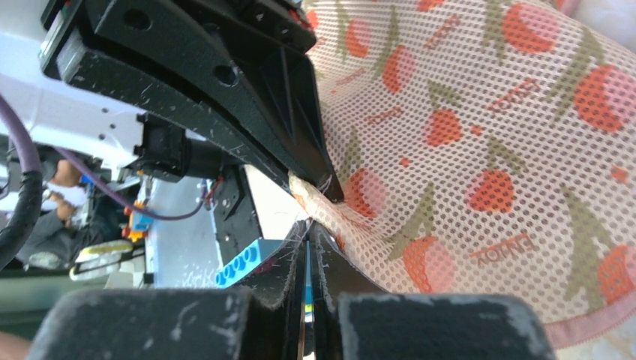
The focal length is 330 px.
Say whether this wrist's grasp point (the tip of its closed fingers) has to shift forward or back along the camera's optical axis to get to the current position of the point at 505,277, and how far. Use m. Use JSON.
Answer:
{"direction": "back", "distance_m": 0.022}

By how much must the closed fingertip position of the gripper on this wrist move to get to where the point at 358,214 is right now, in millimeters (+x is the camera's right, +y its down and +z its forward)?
(24, -4, 14)

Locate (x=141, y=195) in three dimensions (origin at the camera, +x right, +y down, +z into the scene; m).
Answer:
(-0.553, 0.041, 1.008)

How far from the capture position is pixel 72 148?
39.1cm

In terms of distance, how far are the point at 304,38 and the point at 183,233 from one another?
61.6cm

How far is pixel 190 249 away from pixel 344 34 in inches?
21.69

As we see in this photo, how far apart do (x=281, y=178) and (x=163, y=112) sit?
5.8 cm

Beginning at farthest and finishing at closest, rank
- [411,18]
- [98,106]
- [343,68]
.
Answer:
[98,106] → [343,68] → [411,18]

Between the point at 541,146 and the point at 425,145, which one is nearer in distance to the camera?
the point at 541,146

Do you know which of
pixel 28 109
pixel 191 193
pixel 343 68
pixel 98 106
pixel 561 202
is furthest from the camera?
pixel 191 193

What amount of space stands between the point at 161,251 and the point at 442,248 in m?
0.816

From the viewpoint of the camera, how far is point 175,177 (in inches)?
19.00

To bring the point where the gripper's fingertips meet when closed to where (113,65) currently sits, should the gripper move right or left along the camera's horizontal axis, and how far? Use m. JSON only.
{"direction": "left", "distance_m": 0.066}

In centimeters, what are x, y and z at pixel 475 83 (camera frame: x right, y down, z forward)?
(7.8, -4.9, 16.0)

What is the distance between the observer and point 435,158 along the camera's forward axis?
15.8 cm

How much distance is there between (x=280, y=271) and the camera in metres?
0.087

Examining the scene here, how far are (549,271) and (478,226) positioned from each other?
0.029 metres

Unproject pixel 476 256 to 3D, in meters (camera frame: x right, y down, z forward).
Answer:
(0.066, 0.031, 0.134)

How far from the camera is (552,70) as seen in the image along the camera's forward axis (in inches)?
5.70

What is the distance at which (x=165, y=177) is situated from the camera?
47.8 cm

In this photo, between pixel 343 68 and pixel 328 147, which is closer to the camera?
pixel 328 147

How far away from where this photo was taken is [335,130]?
19.0 cm

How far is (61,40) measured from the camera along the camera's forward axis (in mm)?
109

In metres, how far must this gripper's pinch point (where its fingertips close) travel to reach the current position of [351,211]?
0.025

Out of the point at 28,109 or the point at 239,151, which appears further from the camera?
the point at 28,109

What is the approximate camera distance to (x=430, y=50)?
0.178m
